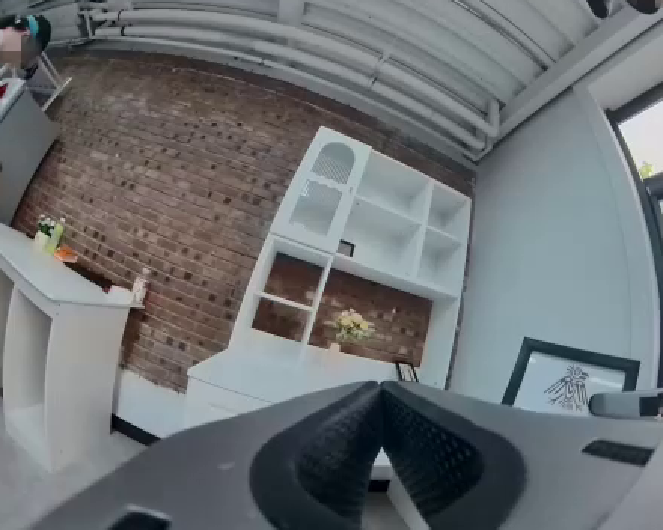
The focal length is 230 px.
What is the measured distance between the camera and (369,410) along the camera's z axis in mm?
93

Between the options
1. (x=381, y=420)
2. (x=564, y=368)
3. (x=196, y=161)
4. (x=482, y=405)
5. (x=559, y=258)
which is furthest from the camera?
(x=196, y=161)

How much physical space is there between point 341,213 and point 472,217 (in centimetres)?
127.3

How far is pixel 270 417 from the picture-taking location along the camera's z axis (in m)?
0.072

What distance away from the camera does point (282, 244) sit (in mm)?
1013

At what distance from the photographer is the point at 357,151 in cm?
111.6

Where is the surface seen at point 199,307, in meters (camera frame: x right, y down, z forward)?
(-0.695, 0.220, 1.143)

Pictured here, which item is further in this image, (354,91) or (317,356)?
(354,91)

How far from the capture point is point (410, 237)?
1199mm

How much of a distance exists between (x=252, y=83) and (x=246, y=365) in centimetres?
188.4

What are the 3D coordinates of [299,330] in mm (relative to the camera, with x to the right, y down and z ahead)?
(-178, 348, 1204)

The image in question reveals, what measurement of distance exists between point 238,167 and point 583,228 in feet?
6.486

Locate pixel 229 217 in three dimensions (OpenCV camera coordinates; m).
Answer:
(-0.578, -0.263, 1.260)

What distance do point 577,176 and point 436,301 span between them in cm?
115.0

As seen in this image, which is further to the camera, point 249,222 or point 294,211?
point 249,222

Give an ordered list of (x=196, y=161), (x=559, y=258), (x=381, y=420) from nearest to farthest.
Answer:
(x=381, y=420)
(x=559, y=258)
(x=196, y=161)

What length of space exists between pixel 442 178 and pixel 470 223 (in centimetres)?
44.5

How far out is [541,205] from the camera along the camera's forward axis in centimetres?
100.1

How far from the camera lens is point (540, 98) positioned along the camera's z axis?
0.969 meters

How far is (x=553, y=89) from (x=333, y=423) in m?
2.123

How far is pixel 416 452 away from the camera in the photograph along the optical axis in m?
0.072

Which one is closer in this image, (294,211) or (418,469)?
(418,469)

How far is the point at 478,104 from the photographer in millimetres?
1387
